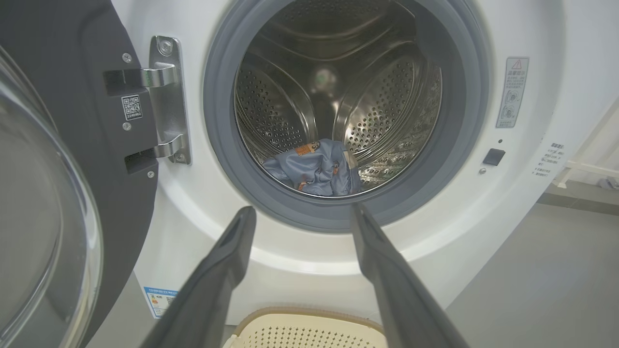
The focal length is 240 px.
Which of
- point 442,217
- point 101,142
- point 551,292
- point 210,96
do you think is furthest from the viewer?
point 551,292

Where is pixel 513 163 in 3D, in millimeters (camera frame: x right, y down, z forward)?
(259, -7, 292)

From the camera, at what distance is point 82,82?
14.7 centimetres

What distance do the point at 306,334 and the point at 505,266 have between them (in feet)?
2.26

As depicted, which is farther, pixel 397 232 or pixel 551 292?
pixel 551 292

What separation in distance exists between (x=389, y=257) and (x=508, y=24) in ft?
0.89

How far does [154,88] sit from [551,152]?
44.7 centimetres

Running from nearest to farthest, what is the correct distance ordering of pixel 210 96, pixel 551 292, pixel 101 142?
pixel 101 142 < pixel 210 96 < pixel 551 292

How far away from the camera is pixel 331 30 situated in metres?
0.46

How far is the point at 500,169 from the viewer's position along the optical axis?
30.1cm

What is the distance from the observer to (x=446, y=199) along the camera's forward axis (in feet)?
1.08

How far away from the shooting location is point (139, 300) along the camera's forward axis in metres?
0.49

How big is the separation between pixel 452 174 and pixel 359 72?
315mm

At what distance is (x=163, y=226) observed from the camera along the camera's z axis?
1.058 feet

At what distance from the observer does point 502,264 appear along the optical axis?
721 mm

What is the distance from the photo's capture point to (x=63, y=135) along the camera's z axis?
146 mm

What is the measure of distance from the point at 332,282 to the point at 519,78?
0.37 m

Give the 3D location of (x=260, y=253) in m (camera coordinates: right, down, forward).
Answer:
(-0.074, 0.131, 0.366)

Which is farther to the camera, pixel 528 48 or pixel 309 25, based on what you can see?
pixel 309 25

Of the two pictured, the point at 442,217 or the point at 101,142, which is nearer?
the point at 101,142

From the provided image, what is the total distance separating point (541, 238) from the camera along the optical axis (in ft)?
2.82

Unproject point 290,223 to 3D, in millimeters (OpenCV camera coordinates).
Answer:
(-26, 79, 342)

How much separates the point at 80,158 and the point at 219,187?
0.15 m
